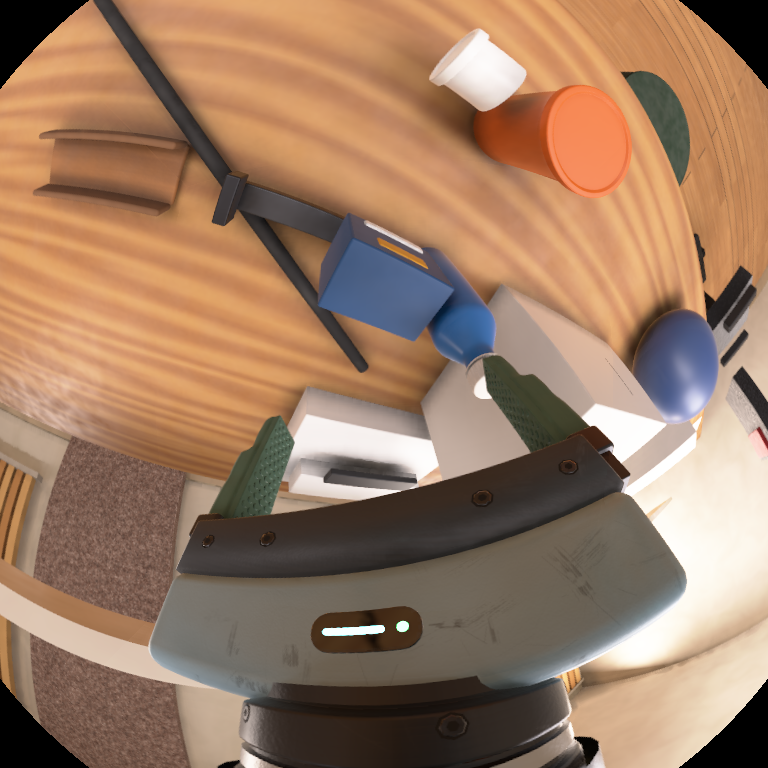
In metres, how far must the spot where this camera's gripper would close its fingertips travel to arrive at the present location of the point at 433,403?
0.349

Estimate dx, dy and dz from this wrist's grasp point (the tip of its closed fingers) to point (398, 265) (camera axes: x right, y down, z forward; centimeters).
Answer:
(1.1, -9.4, 4.3)

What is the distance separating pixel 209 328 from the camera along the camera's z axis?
13.73 inches

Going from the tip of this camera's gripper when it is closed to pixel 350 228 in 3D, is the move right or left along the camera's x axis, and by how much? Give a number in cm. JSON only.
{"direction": "left", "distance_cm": 2.4}

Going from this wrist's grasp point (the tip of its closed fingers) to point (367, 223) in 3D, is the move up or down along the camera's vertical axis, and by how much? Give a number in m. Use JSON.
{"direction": "up", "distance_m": 0.145}

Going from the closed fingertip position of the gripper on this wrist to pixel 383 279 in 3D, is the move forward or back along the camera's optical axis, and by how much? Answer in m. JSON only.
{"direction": "forward", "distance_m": 0.049}

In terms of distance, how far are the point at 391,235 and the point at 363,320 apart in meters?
0.082

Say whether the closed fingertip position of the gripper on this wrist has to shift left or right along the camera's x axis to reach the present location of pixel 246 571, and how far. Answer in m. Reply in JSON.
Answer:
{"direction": "left", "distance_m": 0.030}

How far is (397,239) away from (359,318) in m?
0.082

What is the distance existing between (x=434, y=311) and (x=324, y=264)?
0.106 meters

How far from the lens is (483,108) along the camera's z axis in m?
0.145

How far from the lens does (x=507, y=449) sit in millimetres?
317

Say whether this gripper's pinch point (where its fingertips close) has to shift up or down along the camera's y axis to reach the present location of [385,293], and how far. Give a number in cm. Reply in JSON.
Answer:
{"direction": "up", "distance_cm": 7.8}

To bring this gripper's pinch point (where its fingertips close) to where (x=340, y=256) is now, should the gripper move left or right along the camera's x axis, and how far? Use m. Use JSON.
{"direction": "left", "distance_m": 0.030}

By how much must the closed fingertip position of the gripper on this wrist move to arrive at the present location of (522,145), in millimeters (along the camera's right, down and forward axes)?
(111, -200, 6)

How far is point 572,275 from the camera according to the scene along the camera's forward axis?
365mm

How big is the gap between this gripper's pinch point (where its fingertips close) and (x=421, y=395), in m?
0.373

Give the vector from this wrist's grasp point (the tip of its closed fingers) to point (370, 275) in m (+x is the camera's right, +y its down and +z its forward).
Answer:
(-0.009, -0.087, 0.045)

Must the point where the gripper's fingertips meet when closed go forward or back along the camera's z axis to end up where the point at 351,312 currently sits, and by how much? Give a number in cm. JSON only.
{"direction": "forward", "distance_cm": 6.6}

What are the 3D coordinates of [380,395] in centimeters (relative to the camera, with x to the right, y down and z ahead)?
(-0.6, 2.0, 50.3)
